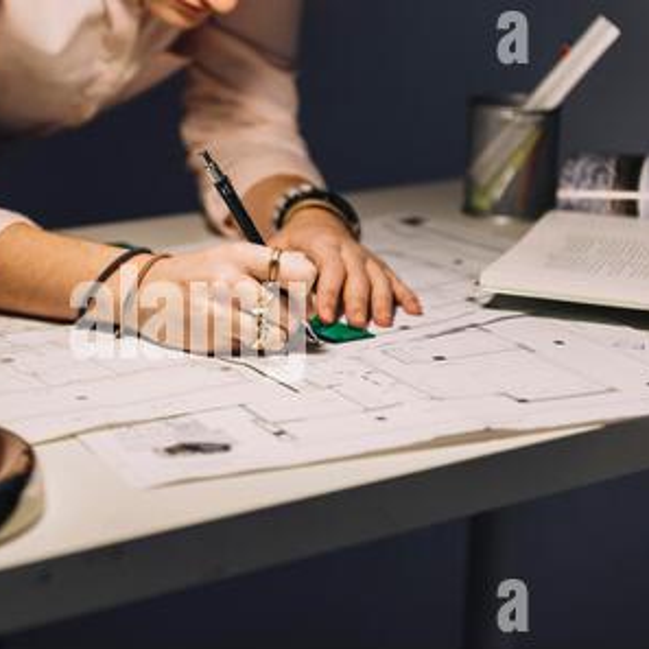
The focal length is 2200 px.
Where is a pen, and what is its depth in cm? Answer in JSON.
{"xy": [243, 219], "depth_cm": 142.2}
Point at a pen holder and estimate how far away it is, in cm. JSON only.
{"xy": [510, 158], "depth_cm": 169.3}
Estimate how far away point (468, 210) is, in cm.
172.7
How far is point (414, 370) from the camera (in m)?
1.324
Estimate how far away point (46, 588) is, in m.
1.099
